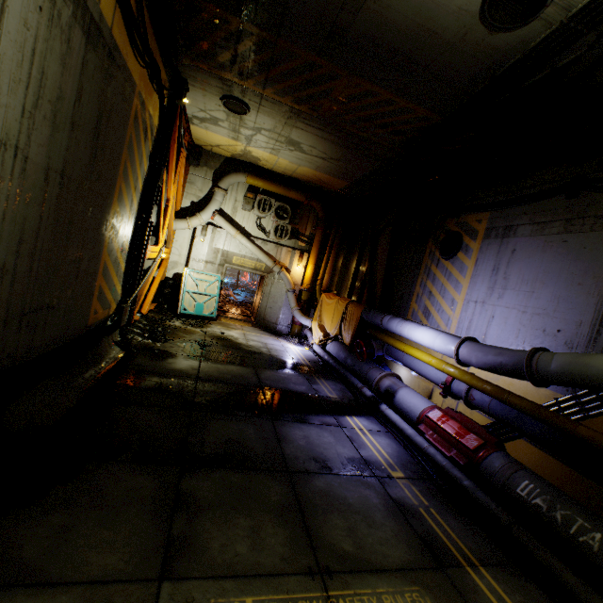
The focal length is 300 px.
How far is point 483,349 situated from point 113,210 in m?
7.33

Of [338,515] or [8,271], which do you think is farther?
[338,515]

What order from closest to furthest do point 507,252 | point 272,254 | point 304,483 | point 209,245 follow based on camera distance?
1. point 304,483
2. point 507,252
3. point 209,245
4. point 272,254

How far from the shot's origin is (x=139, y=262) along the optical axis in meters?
8.34

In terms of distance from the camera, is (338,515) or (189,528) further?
(338,515)

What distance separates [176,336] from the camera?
31.7 feet

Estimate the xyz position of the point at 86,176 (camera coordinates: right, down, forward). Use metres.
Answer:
(-3.06, -1.78, 4.29)

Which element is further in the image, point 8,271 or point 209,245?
point 209,245

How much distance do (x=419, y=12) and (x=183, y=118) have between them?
7939 mm

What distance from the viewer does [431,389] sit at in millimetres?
8141

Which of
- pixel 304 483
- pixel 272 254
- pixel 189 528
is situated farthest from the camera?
pixel 272 254

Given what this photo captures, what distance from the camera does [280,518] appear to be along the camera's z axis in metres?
3.55

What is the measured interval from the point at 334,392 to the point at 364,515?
14.3ft

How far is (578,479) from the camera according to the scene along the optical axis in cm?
483

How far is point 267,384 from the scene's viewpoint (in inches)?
299

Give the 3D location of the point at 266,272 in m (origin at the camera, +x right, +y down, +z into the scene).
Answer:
(-1.72, -1.40, 14.66)

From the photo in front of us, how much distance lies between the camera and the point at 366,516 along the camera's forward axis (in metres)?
3.94

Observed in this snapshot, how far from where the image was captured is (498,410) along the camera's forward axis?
5523 mm

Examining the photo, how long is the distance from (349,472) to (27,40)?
6.34 metres

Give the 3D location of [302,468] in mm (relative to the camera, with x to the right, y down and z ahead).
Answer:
(22, 2550, 4598)

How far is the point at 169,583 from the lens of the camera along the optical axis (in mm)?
2572

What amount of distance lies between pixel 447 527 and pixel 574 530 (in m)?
1.48

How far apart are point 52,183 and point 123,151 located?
7.58 ft
